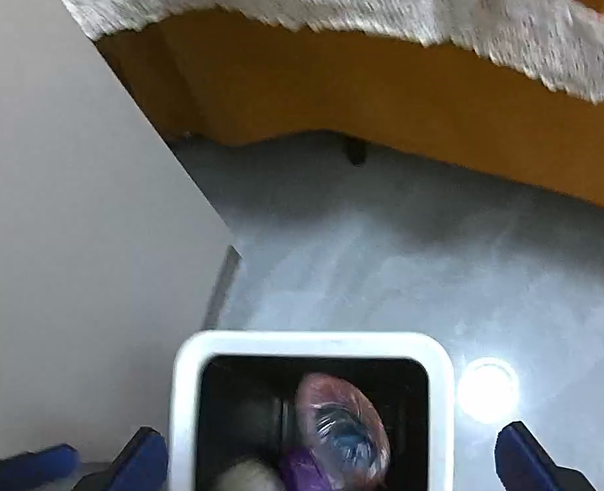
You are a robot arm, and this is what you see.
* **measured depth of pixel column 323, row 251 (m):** 0.653
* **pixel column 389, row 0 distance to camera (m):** 0.285
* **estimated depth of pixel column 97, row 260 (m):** 0.333
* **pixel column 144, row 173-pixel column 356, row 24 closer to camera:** pixel column 356, row 24
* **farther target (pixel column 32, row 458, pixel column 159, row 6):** pixel column 159, row 6
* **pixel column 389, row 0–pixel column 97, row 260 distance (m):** 0.331
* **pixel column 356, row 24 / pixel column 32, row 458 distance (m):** 0.375
